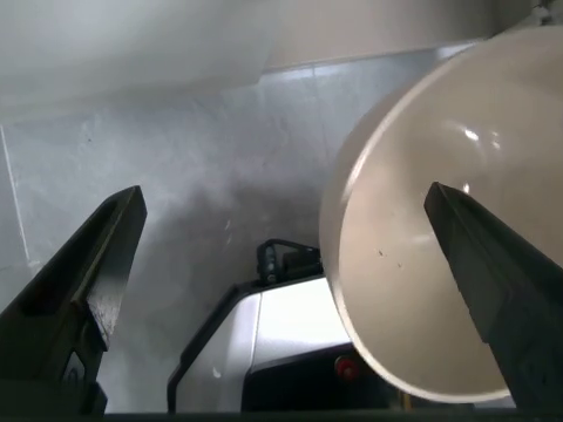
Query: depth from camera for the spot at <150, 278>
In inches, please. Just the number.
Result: 26.4
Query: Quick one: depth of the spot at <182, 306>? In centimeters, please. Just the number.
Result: 67.9
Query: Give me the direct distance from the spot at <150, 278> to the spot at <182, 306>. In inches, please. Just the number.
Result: 3.0
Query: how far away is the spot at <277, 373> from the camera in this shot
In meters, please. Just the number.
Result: 0.470
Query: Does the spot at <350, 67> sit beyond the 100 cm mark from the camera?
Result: nope
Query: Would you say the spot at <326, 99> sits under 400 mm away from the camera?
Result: nope
